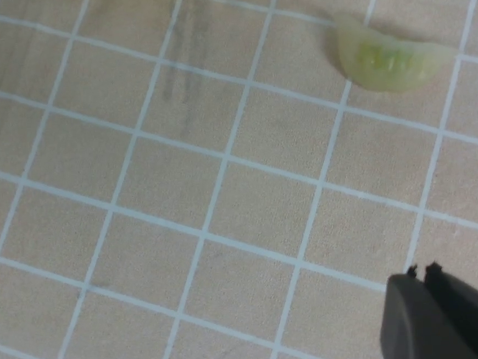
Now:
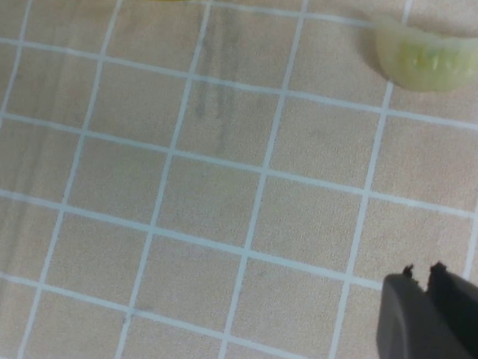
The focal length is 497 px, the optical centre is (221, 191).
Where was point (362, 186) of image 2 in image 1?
[317, 177]
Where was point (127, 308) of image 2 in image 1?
[82, 284]
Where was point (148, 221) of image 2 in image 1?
[108, 200]
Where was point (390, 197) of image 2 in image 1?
[342, 188]
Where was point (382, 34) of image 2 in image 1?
[344, 34]
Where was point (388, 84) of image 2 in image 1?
[347, 82]
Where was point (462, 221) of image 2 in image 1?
[406, 214]
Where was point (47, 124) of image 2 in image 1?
[12, 97]
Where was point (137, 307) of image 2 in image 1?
[92, 283]
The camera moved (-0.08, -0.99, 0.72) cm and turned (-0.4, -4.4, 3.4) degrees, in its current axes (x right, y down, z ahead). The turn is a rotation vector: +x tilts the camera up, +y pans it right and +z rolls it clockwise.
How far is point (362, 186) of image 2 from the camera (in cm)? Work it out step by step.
Same point in image 1: (317, 177)
Lens distortion: small
With the camera's turn undone = (317, 177) rotated by (0.4, 4.4, -3.4) degrees = (356, 166)
Shift in y = 166 - 186 = -20 px
Pixels from centre = 166 - 191 = -25 px
Depth = (focal length · move down - pixels from centre · move ahead) / shift = (497 · (-0.99) - (-25) · 0.72) / (-20) = (-492.03 - (-18)) / (-20) = -474.03 / (-20) = 23.7 cm
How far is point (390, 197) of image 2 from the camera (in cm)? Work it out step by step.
Same point in image 1: (342, 188)
Lens distortion: small
With the camera's turn undone = (342, 188) rotated by (0.4, 4.4, -3.4) degrees = (383, 176)
Shift in y = 176 - 197 = -21 px
Pixels from centre = 176 - 191 = -15 px
Depth = (focal length · move down - pixels from centre · move ahead) / shift = (497 · (-0.99) - (-15) · 0.72) / (-21) = (-492.03 - (-10.8)) / (-21) = -481.23 / (-21) = 22.9 cm
